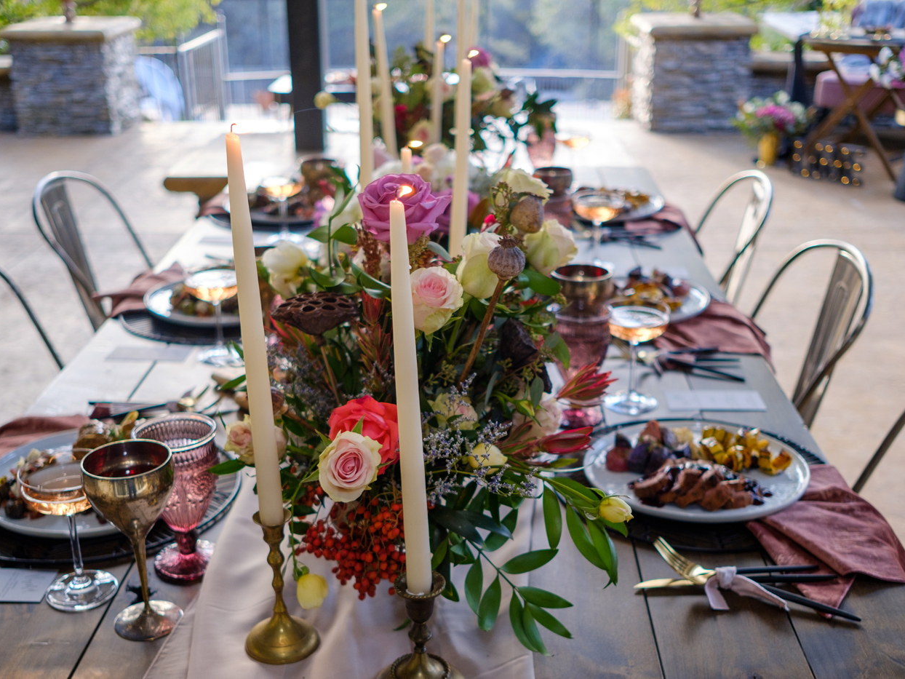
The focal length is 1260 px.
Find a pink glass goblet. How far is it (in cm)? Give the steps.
Location: (186, 490)
Endpoints: (185, 413), (186, 581)
Size in pixels = sqrt((186 - 185)^2 + (581 - 413)^2) = 168 px
True size: about 17.1 cm
Depth = focal length * true size / size in pixels = 1260 * 17.1 / 168 = 128.2 cm
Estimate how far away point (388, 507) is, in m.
1.08
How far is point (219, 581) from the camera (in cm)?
123.5
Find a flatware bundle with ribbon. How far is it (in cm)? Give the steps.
Location: (741, 582)
Endpoints: (639, 582), (860, 620)
Size in pixels = sqrt((860 - 639)^2 + (620 - 582)^2) = 224 px
True size: about 22.5 cm
Depth = focal length * true size / size in pixels = 1260 * 22.5 / 224 = 126.6 cm
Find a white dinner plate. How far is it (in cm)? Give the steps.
Location: (695, 512)
Endpoints: (588, 466), (806, 489)
Size in pixels = sqrt((806 - 588)^2 + (489 - 466)^2) = 219 px
True size: about 24.8 cm
Depth = focal length * true size / size in pixels = 1260 * 24.8 / 219 = 142.7 cm
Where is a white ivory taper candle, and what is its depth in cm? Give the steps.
Location: (408, 413)
Endpoints: (398, 201), (419, 592)
Size in pixels = sqrt((419 - 398)^2 + (592 - 201)^2) = 392 px
True size: about 28.4 cm
Depth = focal length * true size / size in pixels = 1260 * 28.4 / 392 = 91.3 cm
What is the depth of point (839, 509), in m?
1.38
